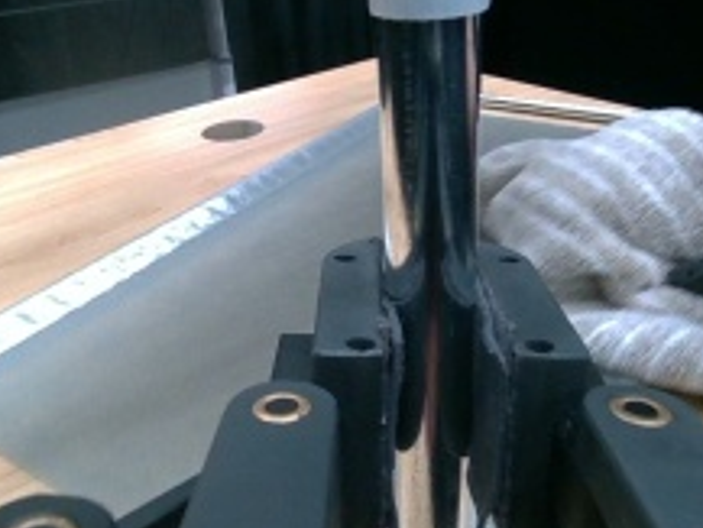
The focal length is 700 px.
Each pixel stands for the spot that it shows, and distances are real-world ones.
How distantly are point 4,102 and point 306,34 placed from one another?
1.019m

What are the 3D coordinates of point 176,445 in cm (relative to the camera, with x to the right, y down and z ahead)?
(-6.4, 6.6, 25.6)

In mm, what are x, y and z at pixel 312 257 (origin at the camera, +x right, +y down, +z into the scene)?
(-21, -3, 374)

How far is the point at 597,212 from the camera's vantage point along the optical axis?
0.286 metres

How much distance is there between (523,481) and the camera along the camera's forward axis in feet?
0.260

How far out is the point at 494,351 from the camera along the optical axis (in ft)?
0.271

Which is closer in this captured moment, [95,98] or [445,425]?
[445,425]

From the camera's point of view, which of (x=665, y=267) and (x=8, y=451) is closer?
(x=8, y=451)

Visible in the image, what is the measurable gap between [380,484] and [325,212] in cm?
34.4

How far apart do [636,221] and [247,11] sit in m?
2.022

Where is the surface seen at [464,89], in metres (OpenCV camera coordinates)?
(0.014, -0.021, 0.084)

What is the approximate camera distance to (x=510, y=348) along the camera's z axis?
0.260ft

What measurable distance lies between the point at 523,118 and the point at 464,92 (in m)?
0.496

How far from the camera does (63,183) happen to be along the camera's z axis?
48.2 centimetres

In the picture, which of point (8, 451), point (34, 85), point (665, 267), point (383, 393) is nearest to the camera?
point (383, 393)

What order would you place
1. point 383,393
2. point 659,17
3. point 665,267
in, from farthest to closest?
point 659,17 → point 665,267 → point 383,393

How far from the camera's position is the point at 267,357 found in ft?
0.985

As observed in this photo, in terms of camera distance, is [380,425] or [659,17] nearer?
[380,425]

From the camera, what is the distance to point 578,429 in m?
0.073

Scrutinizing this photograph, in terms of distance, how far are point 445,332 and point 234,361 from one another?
21.8cm

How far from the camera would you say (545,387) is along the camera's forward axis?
3.02 inches

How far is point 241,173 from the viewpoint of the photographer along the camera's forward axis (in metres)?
0.483

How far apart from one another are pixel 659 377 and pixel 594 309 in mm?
39
